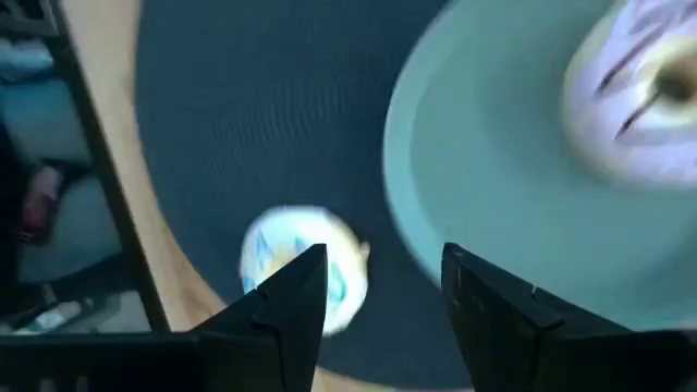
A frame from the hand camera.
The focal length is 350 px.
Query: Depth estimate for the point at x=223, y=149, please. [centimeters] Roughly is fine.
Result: 25
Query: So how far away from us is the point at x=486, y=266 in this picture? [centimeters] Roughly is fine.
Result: 9
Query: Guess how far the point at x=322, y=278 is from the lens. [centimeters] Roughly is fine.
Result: 9
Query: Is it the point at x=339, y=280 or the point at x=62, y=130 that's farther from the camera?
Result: point at x=62, y=130
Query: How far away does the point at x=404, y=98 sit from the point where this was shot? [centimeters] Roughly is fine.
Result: 20
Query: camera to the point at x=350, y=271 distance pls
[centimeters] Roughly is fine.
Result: 21
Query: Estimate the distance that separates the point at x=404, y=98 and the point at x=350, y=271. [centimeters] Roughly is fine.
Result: 10
